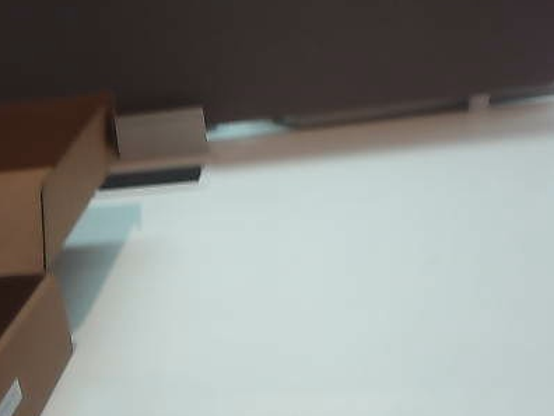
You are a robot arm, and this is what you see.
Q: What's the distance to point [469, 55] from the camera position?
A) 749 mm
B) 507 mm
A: A
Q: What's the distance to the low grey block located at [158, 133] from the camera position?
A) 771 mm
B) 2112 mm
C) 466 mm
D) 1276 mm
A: A
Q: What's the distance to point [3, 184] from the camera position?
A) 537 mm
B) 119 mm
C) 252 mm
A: A
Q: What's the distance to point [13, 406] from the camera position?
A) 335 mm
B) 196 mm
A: A
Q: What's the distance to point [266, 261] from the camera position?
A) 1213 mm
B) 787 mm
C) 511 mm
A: C
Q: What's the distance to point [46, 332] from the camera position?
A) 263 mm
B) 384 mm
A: B
